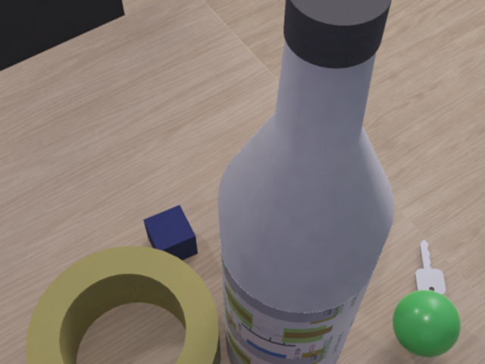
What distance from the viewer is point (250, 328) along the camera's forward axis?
330 millimetres

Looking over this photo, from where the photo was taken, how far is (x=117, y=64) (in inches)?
22.48

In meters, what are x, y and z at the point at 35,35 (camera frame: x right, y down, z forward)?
(-0.266, -0.188, 0.835)

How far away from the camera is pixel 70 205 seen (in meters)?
0.494

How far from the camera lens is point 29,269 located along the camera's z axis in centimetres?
46.6

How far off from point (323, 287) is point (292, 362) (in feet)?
0.331

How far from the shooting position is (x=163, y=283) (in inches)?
16.07

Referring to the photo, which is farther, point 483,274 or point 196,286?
point 483,274

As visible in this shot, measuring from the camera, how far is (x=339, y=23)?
176 millimetres

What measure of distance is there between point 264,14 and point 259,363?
4.814 feet

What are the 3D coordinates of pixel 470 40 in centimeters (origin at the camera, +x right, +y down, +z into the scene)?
(58.7, -36.5, 167.9)

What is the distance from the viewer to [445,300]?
412 mm

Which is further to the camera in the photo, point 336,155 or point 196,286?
point 196,286

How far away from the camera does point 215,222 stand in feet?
1.596

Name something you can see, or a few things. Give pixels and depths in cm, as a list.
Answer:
- block [171, 233]: 45.0 cm
- key [429, 274]: 46.0 cm

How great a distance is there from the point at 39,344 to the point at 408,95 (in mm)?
1339

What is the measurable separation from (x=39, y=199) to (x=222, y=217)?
267 mm

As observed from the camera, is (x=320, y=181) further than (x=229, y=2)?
No
